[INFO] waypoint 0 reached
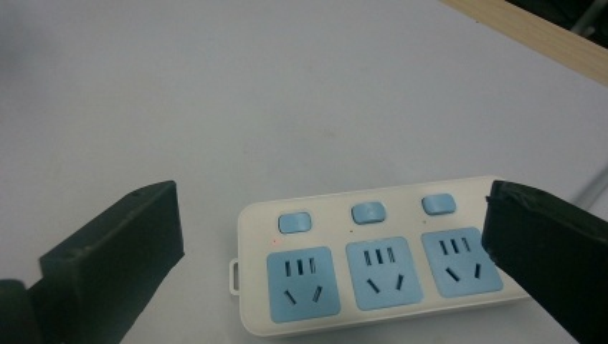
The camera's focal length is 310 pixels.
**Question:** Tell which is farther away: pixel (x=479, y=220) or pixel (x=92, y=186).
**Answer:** pixel (x=92, y=186)

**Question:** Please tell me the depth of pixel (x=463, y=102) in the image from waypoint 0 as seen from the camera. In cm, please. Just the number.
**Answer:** 26.3

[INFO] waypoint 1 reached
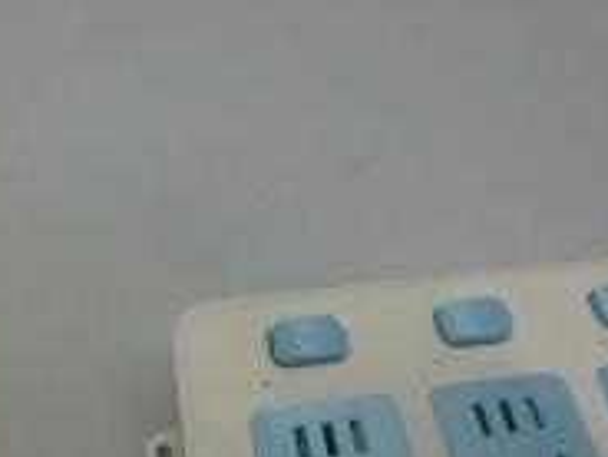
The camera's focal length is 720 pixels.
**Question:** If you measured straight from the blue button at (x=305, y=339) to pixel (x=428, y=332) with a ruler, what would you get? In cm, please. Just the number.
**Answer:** 3.1

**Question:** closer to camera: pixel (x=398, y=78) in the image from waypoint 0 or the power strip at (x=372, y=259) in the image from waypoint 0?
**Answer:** power strip at (x=372, y=259) in the image from waypoint 0

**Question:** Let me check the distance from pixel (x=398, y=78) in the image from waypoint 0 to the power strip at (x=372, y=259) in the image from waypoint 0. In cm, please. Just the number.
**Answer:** 18.0

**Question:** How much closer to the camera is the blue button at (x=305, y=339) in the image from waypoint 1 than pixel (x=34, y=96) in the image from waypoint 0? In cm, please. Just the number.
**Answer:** 9.6

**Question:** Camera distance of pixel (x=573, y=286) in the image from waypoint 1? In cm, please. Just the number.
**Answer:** 19.3

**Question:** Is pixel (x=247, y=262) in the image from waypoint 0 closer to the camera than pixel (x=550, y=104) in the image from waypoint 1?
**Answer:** Yes.

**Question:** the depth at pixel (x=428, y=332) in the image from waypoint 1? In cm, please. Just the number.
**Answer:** 17.9

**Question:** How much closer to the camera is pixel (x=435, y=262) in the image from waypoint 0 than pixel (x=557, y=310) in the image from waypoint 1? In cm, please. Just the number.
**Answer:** 2.6

